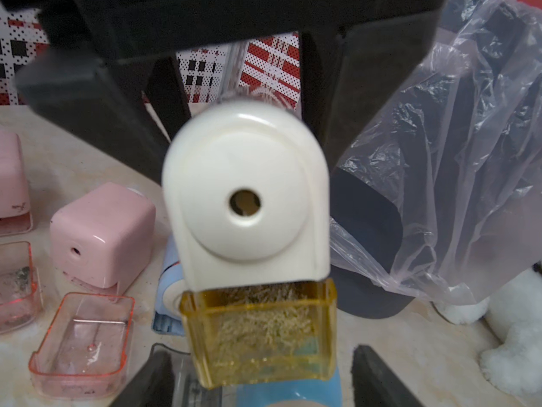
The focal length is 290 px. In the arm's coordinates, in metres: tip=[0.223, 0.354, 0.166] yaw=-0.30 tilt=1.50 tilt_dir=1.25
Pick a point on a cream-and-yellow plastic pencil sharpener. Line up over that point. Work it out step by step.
Cream-and-yellow plastic pencil sharpener: pixel (245, 204)
Spot straight below the gripper: (261, 372)
Gap right in the picture: about -0.019 m
Gap up in the picture: about 0.012 m
Picture right, in the arm's axes = (cos(yaw), sin(yaw)) = (cos(-0.30), sin(-0.30)) = (0.955, -0.296)
Picture up, in the arm's axes = (-sin(yaw), cos(yaw)) = (0.296, 0.955)
Move = gap right * picture right + gap up * picture up = -0.019 * (0.955, -0.296) + 0.012 * (0.296, 0.955) = (-0.015, 0.017) m
Goal = tip + move = (0.223, 0.354) + (-0.015, 0.017) = (0.208, 0.371) m
Length of the move = sqrt((-0.015)^2 + 0.017^2) = 0.023 m
Lined up already (within 0.02 m)? 0.023 >= 0.02, so no
